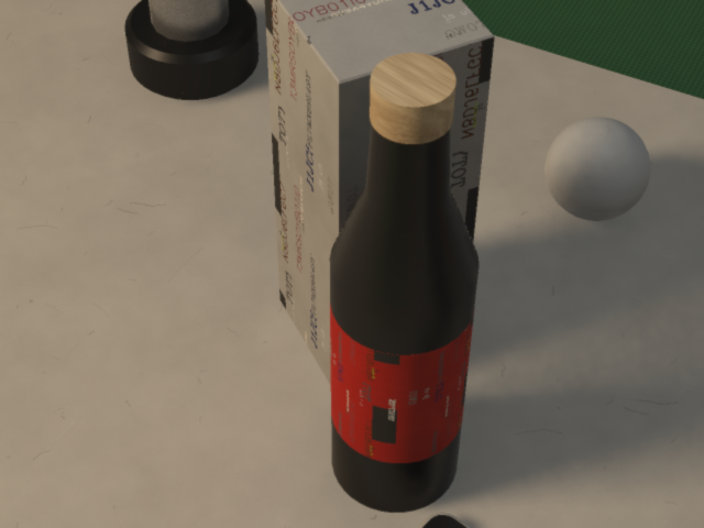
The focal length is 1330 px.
which is deeper the ball near <597, 168> or the bottle near <402, 299>
Answer:
The ball.
Please report the distance between the lens and the point at <370, 419>. A rough figure will do.
Answer:
0.57m.
I'm wondering how far the ball near <597, 168> is from the bottle near <402, 299>. A rough figure will do.
Answer:
0.23m.
The point at <436, 129> — depth? A rough figure will do.
Answer:
0.47m.
Looking at this photo, is the point at <470, 334> or the point at <646, 167> farther from where the picture was taken?
Answer:
The point at <646, 167>.
Need the closer of the point at <609, 128> and the point at <442, 276> to the camera.
Answer:
The point at <442, 276>.
